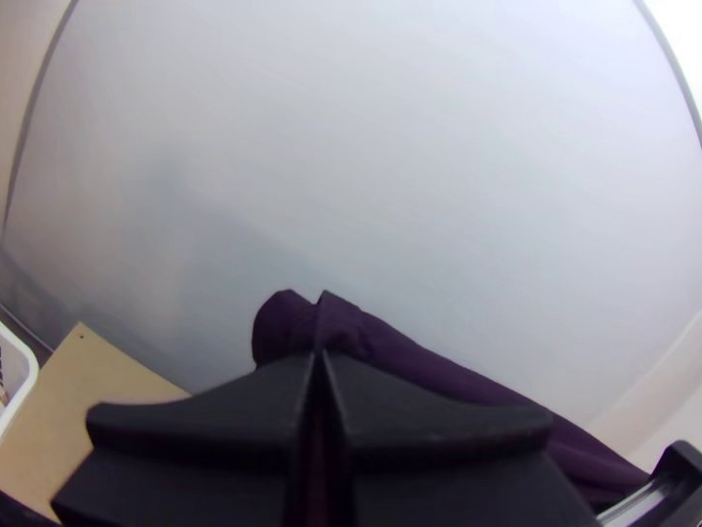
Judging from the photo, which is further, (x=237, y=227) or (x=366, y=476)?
(x=237, y=227)

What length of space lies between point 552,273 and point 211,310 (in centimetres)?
66.6

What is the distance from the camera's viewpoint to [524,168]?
18.92 inches

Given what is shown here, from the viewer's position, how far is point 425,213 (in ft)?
1.70

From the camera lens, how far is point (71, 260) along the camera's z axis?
537 mm

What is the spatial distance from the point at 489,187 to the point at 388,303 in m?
0.27

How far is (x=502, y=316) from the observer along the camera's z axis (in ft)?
2.02

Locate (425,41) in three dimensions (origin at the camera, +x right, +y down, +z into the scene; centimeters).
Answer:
(11.2, -30.9, 38.9)

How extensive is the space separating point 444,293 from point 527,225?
195 mm

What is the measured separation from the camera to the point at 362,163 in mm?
478

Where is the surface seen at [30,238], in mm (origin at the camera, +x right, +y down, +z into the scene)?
(-733, -64, 510)

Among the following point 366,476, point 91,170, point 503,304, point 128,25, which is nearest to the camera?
point 366,476

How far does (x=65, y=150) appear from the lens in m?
0.43

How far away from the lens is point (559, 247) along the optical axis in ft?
1.80

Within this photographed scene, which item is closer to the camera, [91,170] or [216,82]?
[216,82]

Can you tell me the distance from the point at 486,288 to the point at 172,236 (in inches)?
22.48

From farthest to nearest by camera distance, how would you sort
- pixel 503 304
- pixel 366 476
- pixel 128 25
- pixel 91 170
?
pixel 503 304
pixel 91 170
pixel 128 25
pixel 366 476

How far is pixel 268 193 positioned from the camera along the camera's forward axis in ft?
1.63

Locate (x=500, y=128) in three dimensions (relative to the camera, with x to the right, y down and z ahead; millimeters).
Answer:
(233, -205, 450)

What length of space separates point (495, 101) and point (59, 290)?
3.151 ft

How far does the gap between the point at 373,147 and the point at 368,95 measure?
0.08 metres

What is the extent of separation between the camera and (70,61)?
35.5 cm

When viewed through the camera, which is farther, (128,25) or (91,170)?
(91,170)
